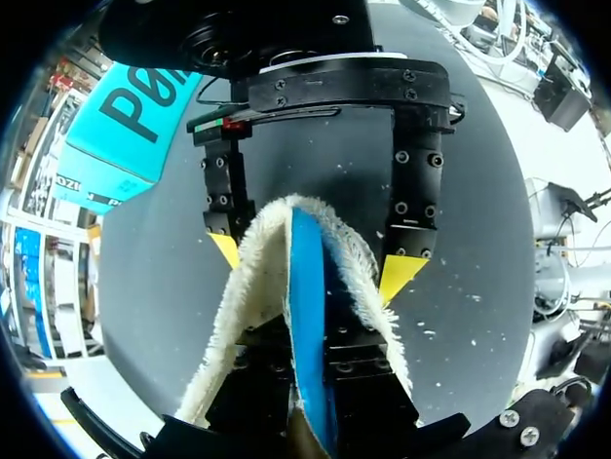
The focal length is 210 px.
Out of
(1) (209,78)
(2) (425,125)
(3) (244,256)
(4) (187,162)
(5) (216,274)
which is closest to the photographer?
(2) (425,125)

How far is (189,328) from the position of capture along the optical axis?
147 millimetres

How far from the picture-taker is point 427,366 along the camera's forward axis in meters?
0.096

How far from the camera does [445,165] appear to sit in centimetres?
12.0

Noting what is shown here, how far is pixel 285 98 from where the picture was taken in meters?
0.068

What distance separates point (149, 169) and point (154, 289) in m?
0.149

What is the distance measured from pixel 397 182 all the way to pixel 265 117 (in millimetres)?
69

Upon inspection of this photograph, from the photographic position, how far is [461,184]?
4.51 inches

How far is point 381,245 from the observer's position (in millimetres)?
122

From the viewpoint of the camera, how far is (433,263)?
0.364 feet

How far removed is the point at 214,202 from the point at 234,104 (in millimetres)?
53

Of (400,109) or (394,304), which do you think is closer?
(400,109)

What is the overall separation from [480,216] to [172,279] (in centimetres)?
26.1

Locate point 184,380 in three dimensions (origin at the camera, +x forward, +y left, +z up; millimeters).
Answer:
(139, 124, -151)

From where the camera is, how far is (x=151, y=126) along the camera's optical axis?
0.632ft

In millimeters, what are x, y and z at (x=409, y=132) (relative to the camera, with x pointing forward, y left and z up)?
(65, -39, 37)

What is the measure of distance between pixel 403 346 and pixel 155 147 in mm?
334

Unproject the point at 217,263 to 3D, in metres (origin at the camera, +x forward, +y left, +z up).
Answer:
(0.150, 0.069, -0.026)

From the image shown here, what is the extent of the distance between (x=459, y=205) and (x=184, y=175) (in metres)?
0.243

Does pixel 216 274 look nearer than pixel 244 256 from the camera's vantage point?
No

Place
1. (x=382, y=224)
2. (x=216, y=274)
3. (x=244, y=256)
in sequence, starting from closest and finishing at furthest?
(x=244, y=256)
(x=382, y=224)
(x=216, y=274)

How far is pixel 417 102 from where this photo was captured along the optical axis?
0.055 metres

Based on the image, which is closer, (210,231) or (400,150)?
(400,150)
